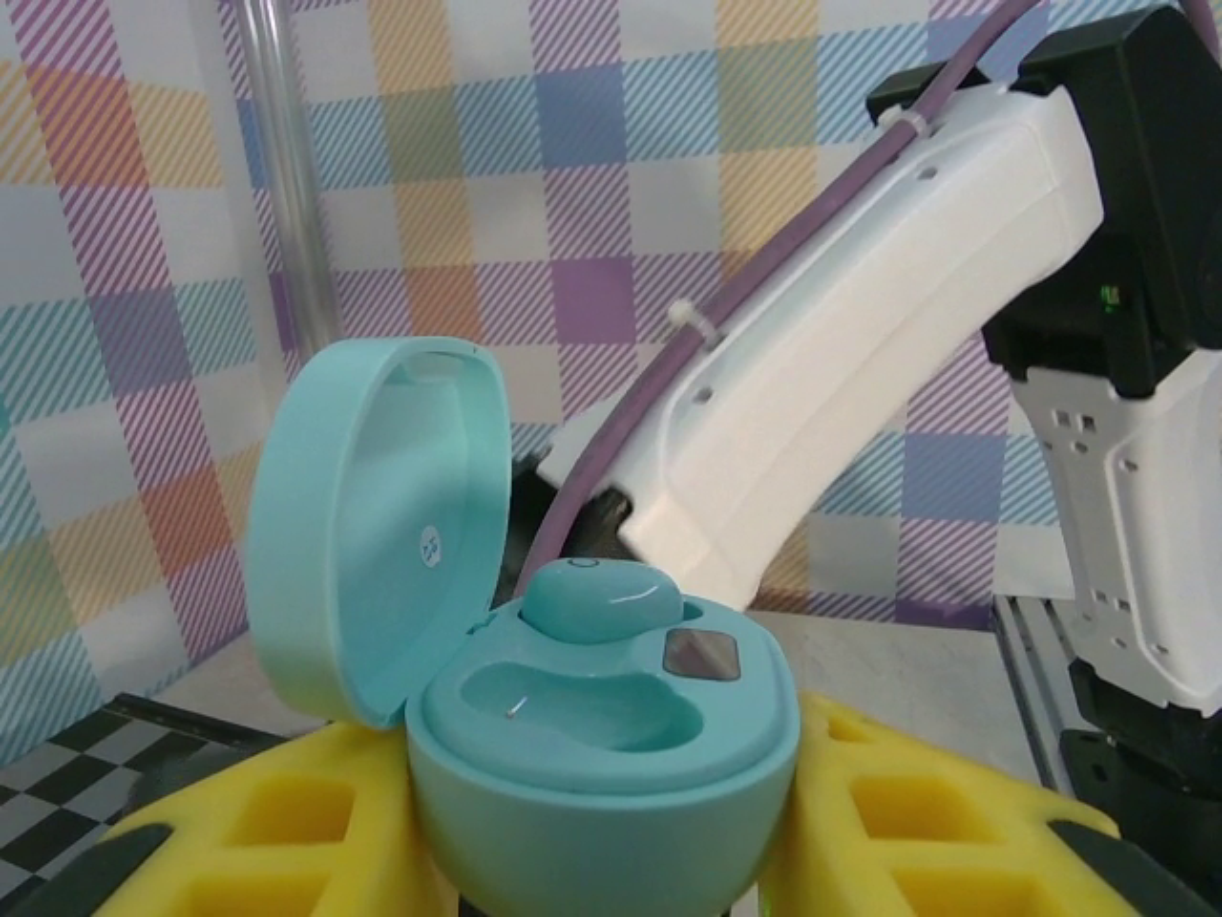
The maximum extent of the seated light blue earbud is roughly 1.9 cm.
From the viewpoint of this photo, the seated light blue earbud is 8.3 cm away.
